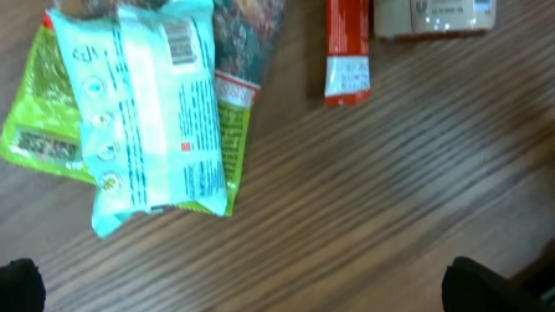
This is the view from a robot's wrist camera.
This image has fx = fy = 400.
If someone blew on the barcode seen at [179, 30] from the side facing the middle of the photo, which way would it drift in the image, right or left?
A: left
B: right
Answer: A
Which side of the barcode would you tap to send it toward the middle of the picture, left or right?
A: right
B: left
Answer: B
